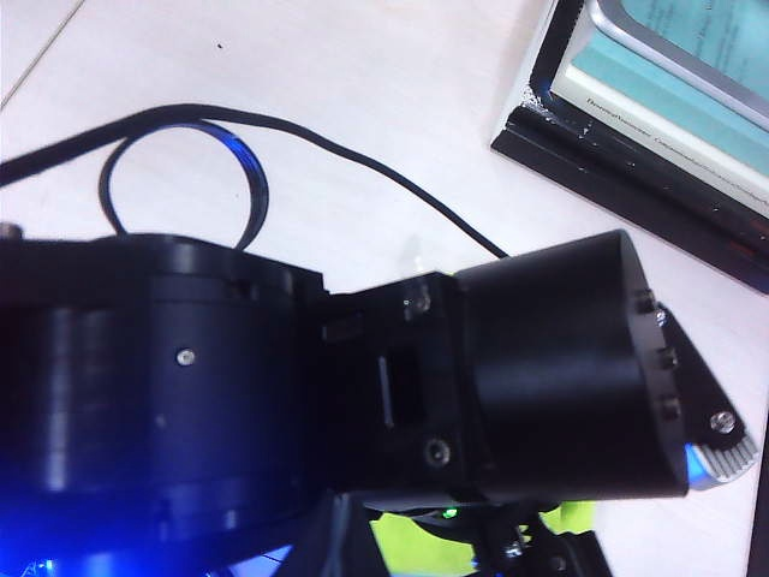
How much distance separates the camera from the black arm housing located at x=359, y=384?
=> approximately 118 mm
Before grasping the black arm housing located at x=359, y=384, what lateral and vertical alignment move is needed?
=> right 2 mm / up 2 mm
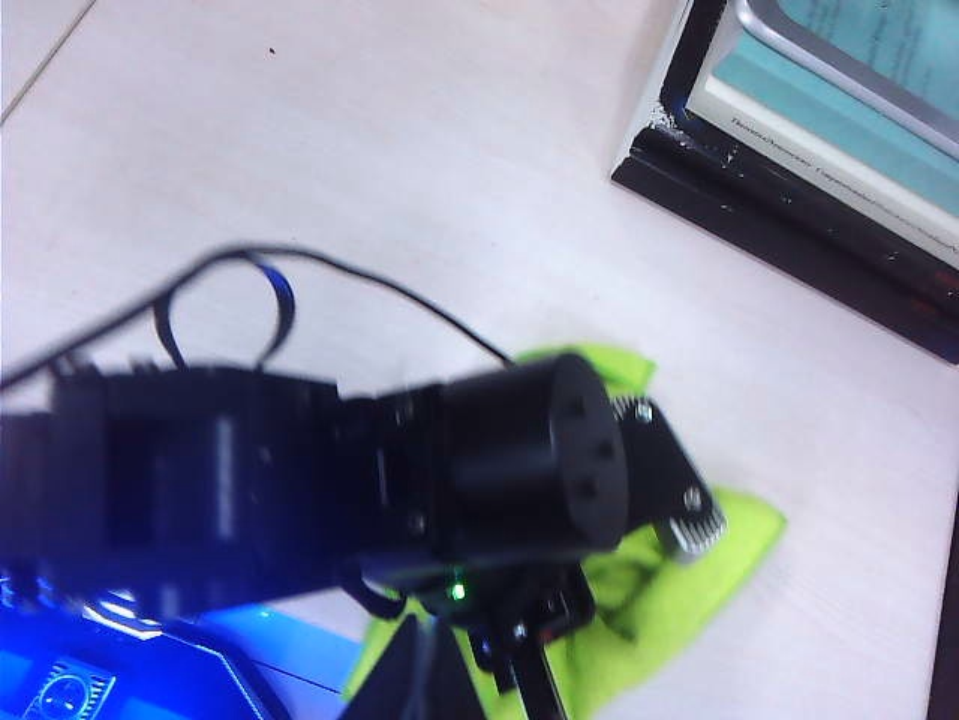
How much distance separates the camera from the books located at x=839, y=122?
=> approximately 405 mm
